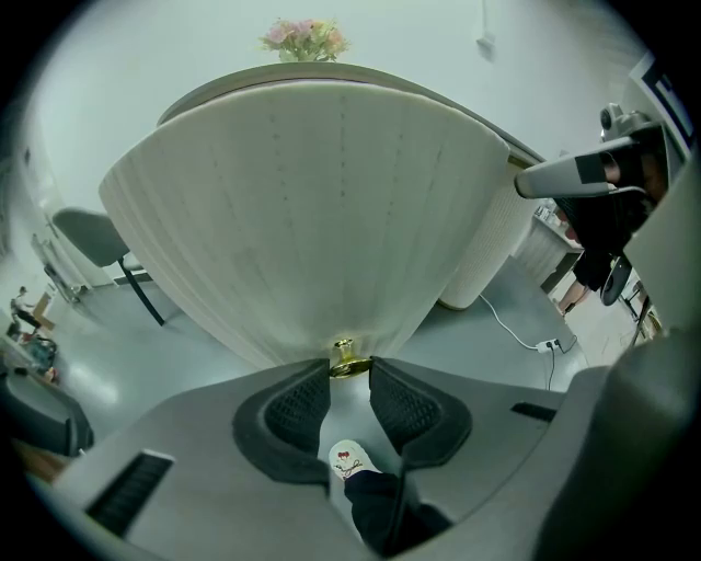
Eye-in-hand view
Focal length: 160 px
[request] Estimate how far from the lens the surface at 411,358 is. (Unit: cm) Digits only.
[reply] 63.9
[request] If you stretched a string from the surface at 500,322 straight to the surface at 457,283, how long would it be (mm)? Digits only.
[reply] 437
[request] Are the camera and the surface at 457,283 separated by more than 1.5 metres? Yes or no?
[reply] No.
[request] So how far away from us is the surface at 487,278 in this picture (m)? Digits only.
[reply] 0.636
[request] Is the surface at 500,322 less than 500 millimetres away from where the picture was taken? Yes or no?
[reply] No.
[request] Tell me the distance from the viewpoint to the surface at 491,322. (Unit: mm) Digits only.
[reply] 753
